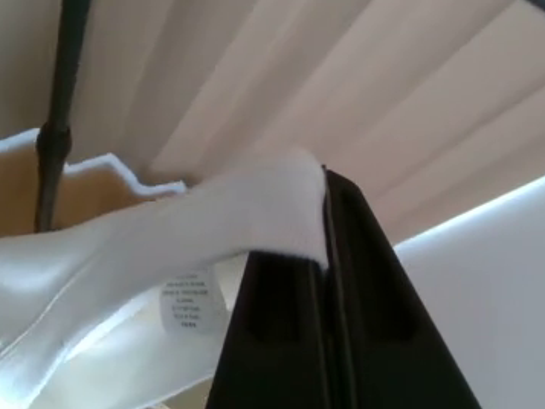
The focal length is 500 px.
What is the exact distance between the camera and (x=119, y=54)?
3.215 feet

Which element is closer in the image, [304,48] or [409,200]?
[304,48]

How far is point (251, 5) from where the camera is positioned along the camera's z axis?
0.829 m

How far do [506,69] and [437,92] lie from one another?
12.6cm

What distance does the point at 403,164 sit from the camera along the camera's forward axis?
3.910 feet

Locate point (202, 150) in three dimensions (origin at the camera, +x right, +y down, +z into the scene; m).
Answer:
(-0.184, -0.143, 1.314)

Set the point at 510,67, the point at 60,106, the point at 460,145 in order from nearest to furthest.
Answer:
1. the point at 60,106
2. the point at 510,67
3. the point at 460,145

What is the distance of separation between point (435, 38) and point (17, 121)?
1.002 meters

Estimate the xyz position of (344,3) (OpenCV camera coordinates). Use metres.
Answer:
(0.118, -0.328, 0.812)

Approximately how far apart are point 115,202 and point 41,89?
1.165ft

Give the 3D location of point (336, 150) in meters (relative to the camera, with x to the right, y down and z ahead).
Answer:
(0.152, -0.128, 1.177)

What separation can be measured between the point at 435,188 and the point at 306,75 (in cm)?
50.5

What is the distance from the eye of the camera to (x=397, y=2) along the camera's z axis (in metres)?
0.788

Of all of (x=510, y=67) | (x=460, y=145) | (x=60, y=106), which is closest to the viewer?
(x=60, y=106)

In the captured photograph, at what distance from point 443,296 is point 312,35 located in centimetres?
80.9

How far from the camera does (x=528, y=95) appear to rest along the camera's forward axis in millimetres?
927

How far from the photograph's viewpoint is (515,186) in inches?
47.21

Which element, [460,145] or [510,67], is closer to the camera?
[510,67]

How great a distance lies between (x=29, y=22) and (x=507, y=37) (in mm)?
872

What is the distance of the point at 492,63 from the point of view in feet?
2.852

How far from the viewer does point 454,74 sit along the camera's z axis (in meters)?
0.905

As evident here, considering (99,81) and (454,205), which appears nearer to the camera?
(99,81)

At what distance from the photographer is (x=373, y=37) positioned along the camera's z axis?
2.820 feet
